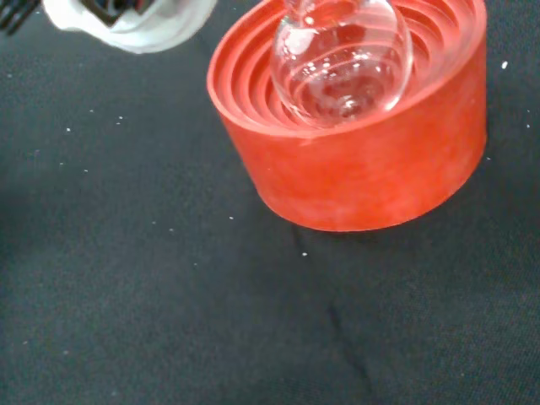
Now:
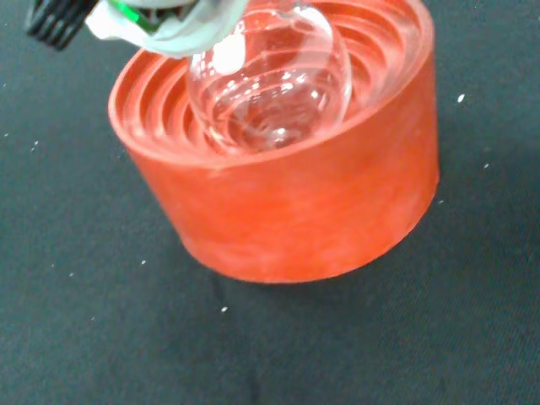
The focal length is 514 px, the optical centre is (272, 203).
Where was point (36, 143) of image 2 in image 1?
[121, 117]
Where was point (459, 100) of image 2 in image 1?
[503, 67]
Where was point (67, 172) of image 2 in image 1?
[152, 143]
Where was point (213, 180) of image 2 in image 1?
[304, 147]
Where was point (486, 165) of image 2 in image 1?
[528, 126]
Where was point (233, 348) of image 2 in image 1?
[315, 284]
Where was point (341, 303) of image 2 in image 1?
[404, 246]
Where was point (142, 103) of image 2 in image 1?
[232, 81]
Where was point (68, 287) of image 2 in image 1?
[170, 239]
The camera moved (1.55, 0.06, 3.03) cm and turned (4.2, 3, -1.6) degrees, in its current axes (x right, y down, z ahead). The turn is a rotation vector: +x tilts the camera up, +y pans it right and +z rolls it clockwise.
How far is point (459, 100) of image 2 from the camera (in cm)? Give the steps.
Same point in image 1: (503, 67)
Lens distortion: small
Without the rotation = (503, 67) rotated by (-4.2, -3, 1.6) degrees = (471, 115)
Shift in y = 115 - 100 = 15 px
Pixels from centre = 115 - 203 = -88 px
Depth = (focal length × move down - pixels from centre × move ahead) / shift = (514 × 0.06 - (-88) × 3.03) / 15 = (30.84 - (-266.64)) / 15 = 297.48 / 15 = 19.8 cm
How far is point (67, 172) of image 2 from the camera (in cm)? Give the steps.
Same point in image 1: (152, 143)
Lens distortion: small
Without the rotation = (152, 143) rotated by (-4.2, -3, 1.6) degrees = (125, 177)
Shift in x = 125 - 67 = 58 px
Pixels from centre = 125 - 272 = -147 px
Depth = (focal length × move right - pixels from centre × move ahead) / shift = (514 × 1.55 - (-147) × 3.03) / 58 = (796.7 - (-445.41)) / 58 = 1242.11 / 58 = 21.4 cm
